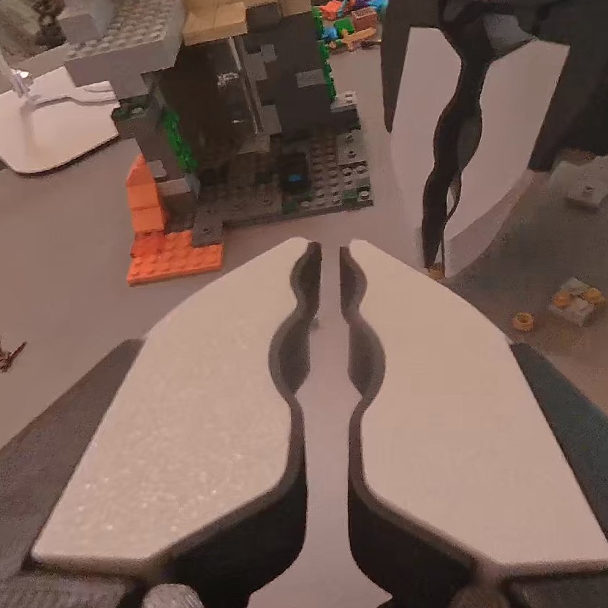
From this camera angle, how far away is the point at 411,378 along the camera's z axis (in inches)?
3.46

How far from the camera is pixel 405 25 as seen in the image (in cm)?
22.2

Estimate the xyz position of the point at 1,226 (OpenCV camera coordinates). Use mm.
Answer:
(-182, -48, 368)

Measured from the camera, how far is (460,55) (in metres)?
0.21

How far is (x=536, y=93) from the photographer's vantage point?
192mm

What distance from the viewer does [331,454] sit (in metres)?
0.21

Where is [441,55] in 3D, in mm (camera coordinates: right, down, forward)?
(52, -93, 214)

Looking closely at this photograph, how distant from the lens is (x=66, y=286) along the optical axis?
1.028ft

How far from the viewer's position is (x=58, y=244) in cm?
34.2

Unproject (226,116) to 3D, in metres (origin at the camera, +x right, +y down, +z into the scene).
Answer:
(-0.046, -0.115, 0.358)

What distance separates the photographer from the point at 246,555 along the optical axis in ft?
0.23

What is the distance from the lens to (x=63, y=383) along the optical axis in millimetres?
267
